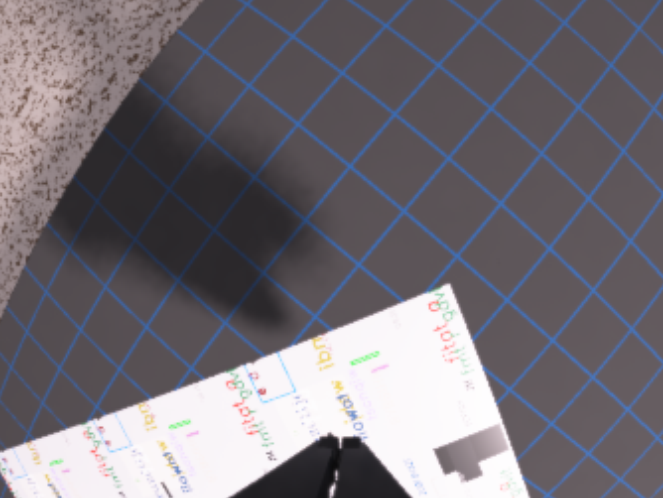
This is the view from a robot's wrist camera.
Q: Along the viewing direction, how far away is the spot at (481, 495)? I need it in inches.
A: 7.4
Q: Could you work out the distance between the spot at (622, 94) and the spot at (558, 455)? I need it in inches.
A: 6.7
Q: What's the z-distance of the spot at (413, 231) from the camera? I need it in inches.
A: 7.3
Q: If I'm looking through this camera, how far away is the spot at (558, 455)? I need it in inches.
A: 7.2
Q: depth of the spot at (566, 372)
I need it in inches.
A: 7.1
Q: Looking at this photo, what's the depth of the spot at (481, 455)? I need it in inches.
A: 7.4
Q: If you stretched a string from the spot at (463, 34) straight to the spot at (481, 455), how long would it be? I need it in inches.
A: 7.3
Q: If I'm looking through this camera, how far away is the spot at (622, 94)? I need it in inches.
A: 6.7
